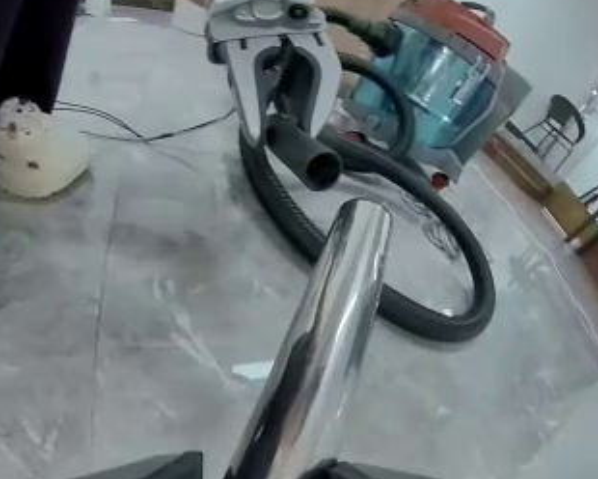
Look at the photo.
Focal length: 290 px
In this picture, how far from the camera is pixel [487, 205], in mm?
It's roughly 1071 mm from the lens.
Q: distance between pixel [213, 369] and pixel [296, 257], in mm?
Straight line: 183 mm.
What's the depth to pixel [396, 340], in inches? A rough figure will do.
13 in.
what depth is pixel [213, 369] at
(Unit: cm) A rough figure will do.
Roughly 22 cm from the viewpoint.
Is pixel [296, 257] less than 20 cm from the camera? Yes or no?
No.
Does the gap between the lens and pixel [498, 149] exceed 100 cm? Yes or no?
Yes.
